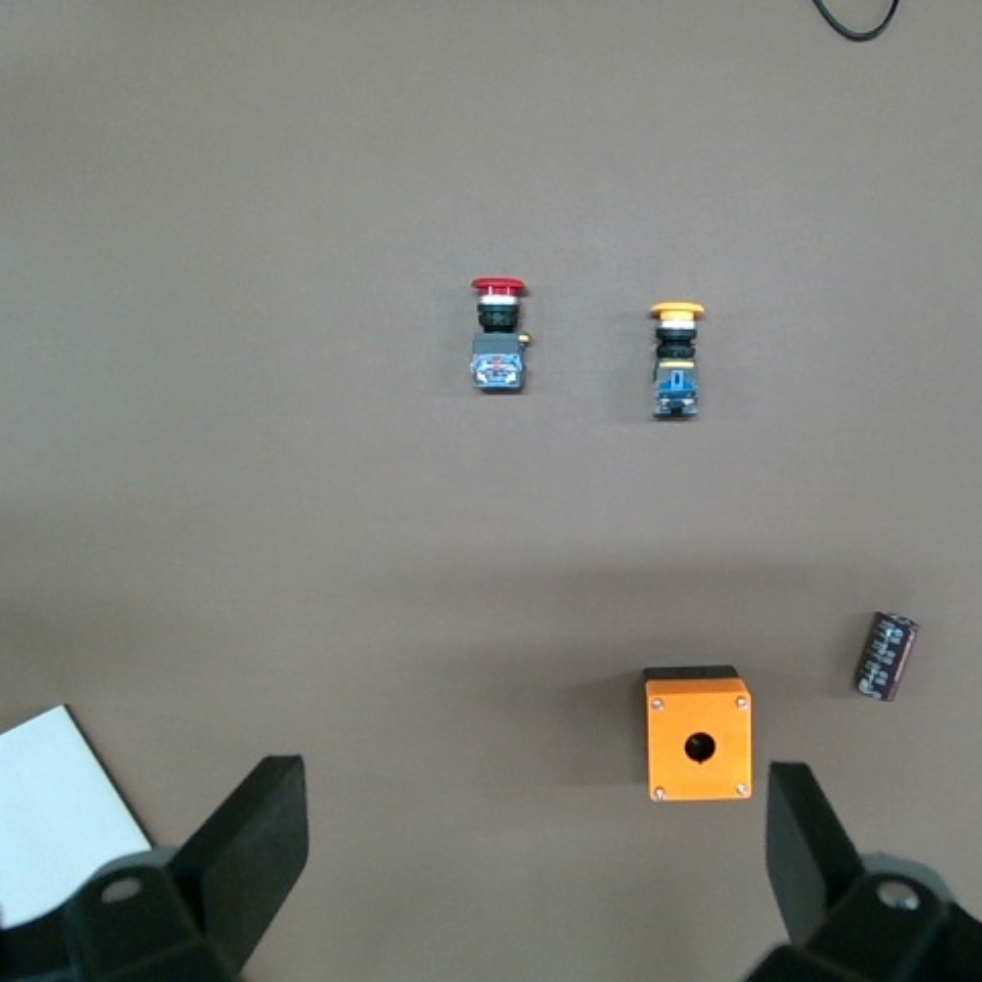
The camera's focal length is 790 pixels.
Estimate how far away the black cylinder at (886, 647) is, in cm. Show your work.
Physical span ≈ 6.3 cm
Edge pixels: (871, 696), (897, 616)
Span in the image = √((897 − 871)² + (696 − 616)²) = 84 px
Distance = focal length × physical span ÷ span in the image = 790 × 6.3 ÷ 84 = 59.2 cm
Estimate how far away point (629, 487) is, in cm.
60.1
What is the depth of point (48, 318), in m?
0.59
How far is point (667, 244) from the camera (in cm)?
58.2
